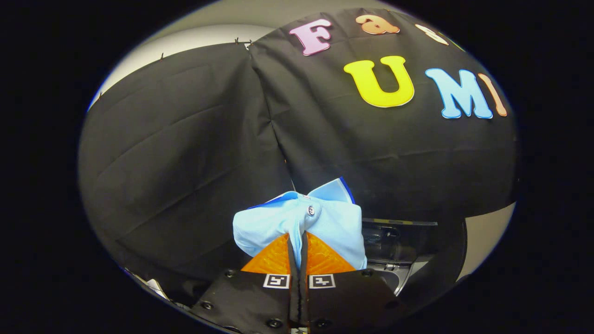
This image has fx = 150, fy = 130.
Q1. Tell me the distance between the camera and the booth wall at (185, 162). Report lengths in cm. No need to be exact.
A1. Around 50 cm.

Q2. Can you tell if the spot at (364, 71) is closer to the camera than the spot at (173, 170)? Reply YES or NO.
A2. NO

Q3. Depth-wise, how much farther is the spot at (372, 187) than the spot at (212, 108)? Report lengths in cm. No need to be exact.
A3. Roughly 22 cm.

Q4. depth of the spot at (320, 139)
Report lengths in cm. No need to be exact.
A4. The camera is 79 cm from the spot at (320, 139).

